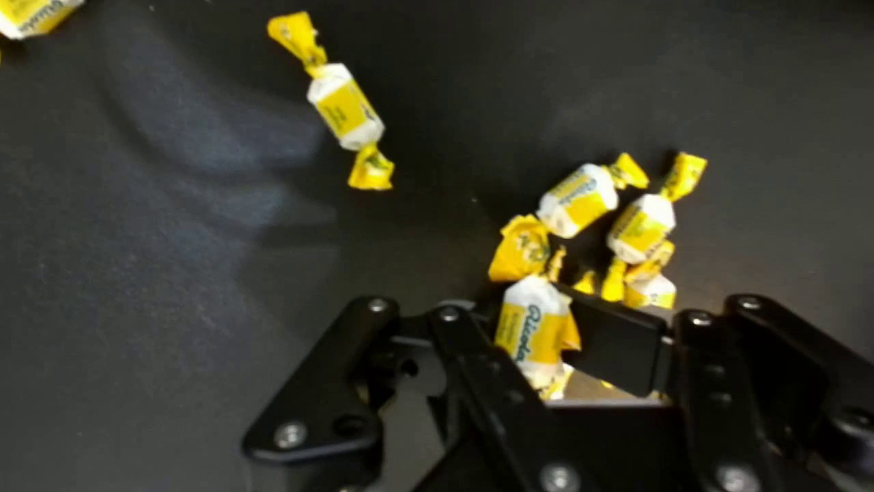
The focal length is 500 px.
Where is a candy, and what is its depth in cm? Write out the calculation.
Pixel: (581, 199)
Opposite edges: (544, 225), (633, 161)
Span in the image = √((633 − 544)² + (225 − 161)²) = 110 px
Physical span ≈ 3.7 cm
Depth = focal length × physical span ÷ span in the image = 500 × 3.7 ÷ 110 = 16.8 cm
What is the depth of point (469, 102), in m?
0.168
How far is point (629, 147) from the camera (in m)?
0.182
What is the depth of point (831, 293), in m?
0.220
